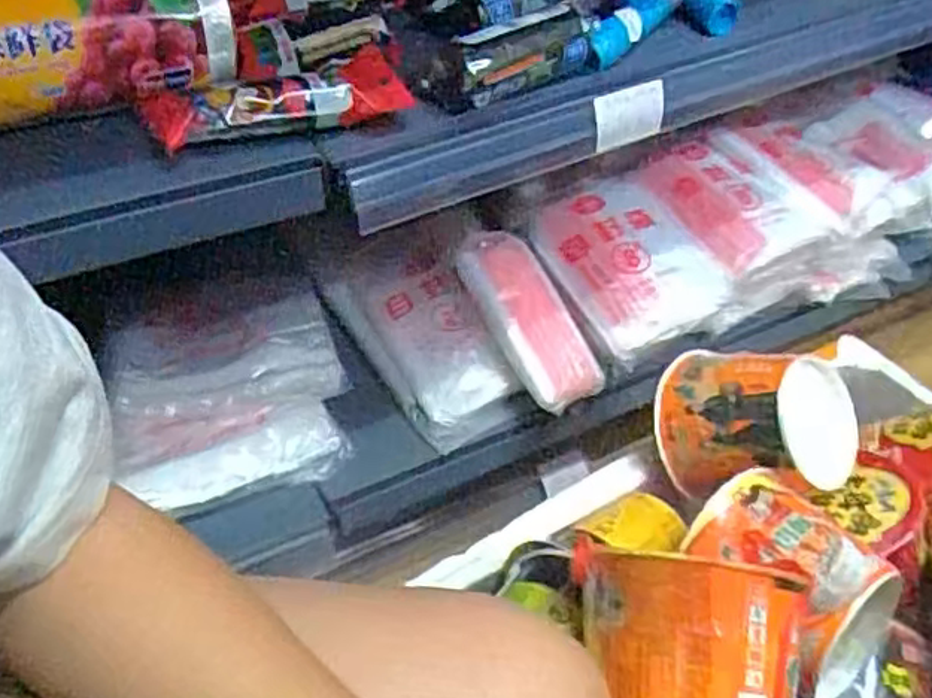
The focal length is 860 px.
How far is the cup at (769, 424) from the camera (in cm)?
70.9
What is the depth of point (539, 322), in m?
0.88
